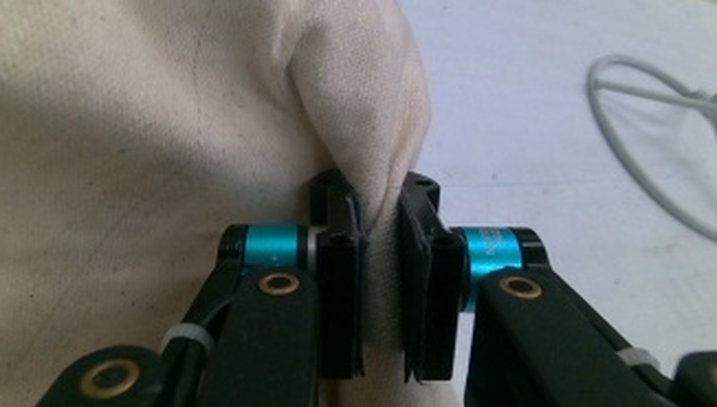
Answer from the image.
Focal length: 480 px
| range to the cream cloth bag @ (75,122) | 3.8 inches |
